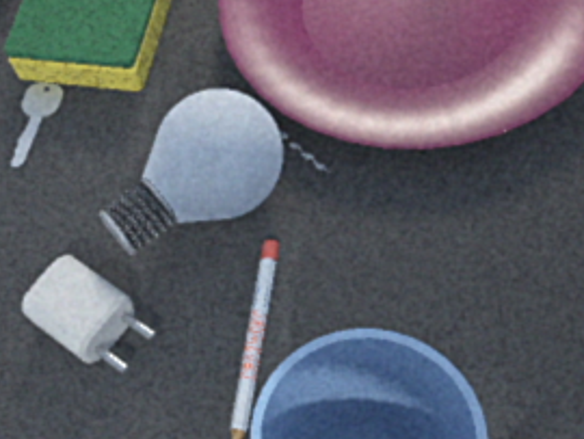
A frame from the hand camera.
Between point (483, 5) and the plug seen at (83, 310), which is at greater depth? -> point (483, 5)
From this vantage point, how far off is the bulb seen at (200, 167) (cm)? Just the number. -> 36.2
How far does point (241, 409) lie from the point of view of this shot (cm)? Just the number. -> 35.6
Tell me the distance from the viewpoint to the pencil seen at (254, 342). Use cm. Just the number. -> 37.0
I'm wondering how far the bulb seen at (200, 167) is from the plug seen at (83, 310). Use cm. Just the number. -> 8.1
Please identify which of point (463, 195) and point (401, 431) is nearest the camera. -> point (401, 431)
